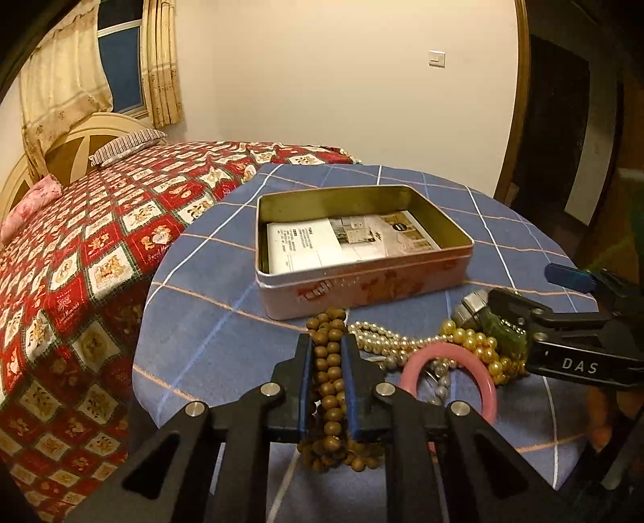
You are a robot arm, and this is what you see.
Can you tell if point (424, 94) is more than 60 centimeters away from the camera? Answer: Yep.
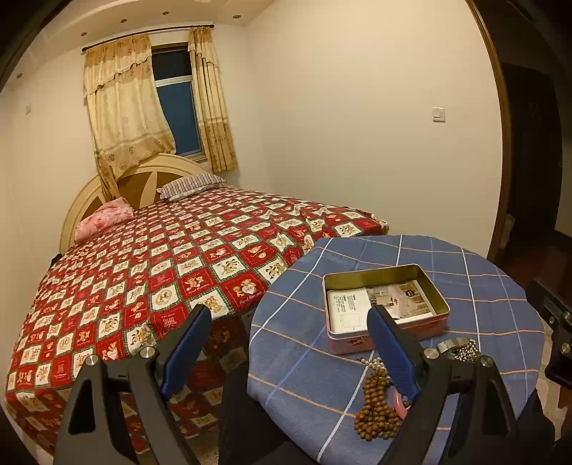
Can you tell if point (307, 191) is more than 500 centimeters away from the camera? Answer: Nope.
